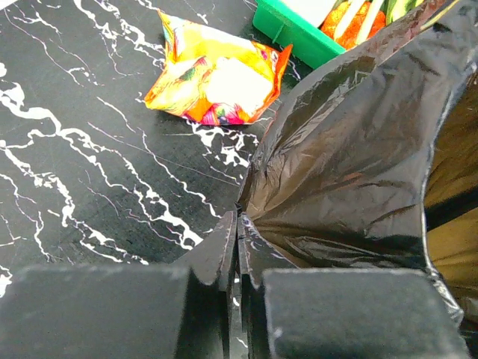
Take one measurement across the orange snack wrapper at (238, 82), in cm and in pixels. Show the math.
Real size ≈ 12.8 cm
Edges: (165, 63), (279, 93)
Apparent size = √((279 - 165)² + (93 - 63)²) = 118 px
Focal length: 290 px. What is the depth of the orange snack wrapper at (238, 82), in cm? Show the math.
Distance = focal length × real size / apparent size = 290 × 12.8 / 118 = 31.5 cm
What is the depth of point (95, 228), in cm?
28.9
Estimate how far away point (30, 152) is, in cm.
28.5
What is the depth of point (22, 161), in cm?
28.2
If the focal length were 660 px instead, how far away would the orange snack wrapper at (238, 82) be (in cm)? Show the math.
Distance = focal length × real size / apparent size = 660 × 12.8 / 118 = 71.6 cm
